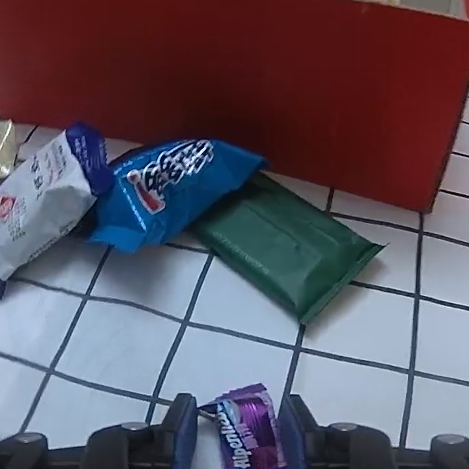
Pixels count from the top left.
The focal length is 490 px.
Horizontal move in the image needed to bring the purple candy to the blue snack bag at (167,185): left.
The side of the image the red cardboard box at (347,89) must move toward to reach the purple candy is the left.
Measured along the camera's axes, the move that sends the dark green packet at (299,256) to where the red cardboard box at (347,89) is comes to 0.02 meters to the right, 0.07 meters up and 0.01 meters back.
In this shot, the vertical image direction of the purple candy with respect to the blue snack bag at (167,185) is down.
